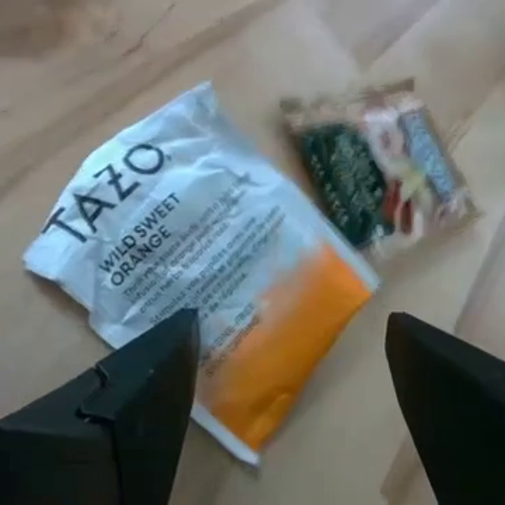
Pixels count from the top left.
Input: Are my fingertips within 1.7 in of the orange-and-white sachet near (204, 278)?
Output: Yep.
